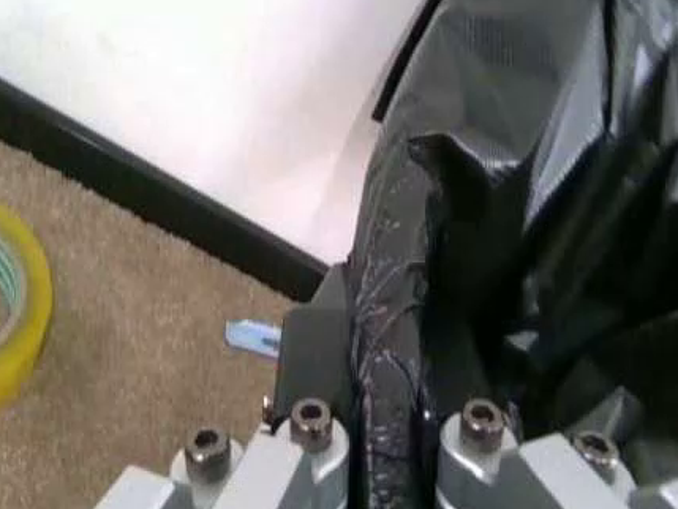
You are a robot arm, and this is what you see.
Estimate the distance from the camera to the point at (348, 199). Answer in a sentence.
Along the camera's viewing axis, the point at (348, 199) is 48.4 centimeters out.
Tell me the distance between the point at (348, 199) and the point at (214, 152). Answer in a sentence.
The real-world distance between the point at (348, 199) and the point at (214, 152) is approximately 12.6 centimeters.
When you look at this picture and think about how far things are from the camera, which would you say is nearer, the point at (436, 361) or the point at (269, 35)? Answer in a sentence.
Of the point at (436, 361) and the point at (269, 35), the lower depth value goes to the point at (436, 361).
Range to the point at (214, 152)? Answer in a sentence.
The camera sees the point at (214, 152) at a depth of 45.4 centimeters.
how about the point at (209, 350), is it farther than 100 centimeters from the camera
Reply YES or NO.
NO
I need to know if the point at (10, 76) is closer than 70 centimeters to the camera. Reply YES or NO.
YES
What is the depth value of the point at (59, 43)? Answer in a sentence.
The estimated depth of the point at (59, 43) from the camera is 39.3 centimeters.
